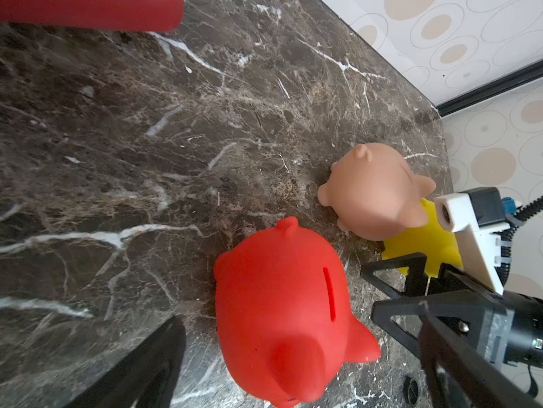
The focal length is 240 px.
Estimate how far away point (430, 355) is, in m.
0.087
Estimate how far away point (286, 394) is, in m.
0.128
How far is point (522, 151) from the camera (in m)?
0.647
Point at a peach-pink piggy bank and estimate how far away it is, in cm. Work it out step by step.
Position in the image: (373, 191)
Edges: (334, 162), (414, 227)
Span in the image = sqrt((414 - 334)**2 + (227 - 162)**2) = 103 px
Actual span ~ 11.8 cm
Depth = focal length * actual span / span in the image = 240 * 11.8 / 103 = 27.5 cm
